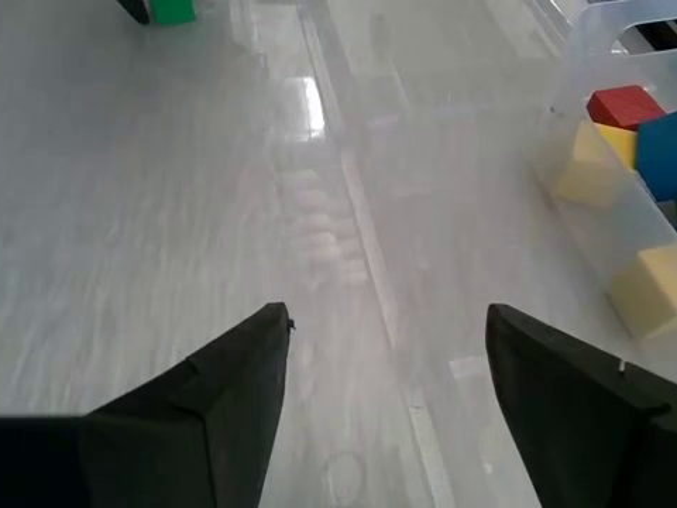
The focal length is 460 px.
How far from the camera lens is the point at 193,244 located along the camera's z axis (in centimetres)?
23.9

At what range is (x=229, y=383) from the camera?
68mm

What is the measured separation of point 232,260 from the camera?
0.767 ft

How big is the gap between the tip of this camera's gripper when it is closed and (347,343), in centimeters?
10.4

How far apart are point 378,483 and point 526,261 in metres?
0.131

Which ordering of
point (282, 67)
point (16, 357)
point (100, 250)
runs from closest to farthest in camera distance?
point (16, 357)
point (100, 250)
point (282, 67)

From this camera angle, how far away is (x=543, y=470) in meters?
0.082

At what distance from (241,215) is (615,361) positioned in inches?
8.04

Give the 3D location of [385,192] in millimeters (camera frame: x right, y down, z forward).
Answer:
(27, -35, 259)

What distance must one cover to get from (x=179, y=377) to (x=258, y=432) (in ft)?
0.065

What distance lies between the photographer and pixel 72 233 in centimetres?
24.2

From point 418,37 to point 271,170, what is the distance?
166 mm

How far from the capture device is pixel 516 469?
18.3 centimetres

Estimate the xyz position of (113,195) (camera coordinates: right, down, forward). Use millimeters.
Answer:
(-127, -33, 256)

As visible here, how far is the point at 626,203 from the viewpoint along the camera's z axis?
20.3 cm

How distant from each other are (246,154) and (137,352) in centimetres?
12.9

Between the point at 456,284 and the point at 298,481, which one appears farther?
the point at 456,284

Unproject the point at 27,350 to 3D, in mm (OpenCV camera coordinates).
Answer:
(-142, 44, 207)

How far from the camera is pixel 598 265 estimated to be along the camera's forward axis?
0.753ft

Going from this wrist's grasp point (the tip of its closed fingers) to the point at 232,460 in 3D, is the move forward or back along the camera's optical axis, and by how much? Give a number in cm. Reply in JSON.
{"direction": "back", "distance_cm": 4.1}

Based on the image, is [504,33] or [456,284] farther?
[504,33]

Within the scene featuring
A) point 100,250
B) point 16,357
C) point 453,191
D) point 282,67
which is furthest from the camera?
point 282,67

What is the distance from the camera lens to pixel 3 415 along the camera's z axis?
19.2 centimetres

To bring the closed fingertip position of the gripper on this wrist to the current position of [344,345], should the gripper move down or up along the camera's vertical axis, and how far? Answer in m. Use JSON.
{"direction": "down", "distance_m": 0.024}

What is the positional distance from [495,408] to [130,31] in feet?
1.161

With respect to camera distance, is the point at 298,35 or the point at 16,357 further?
the point at 298,35

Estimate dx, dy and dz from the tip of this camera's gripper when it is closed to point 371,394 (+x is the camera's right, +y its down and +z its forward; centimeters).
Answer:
(0.4, 4.3, 8.9)
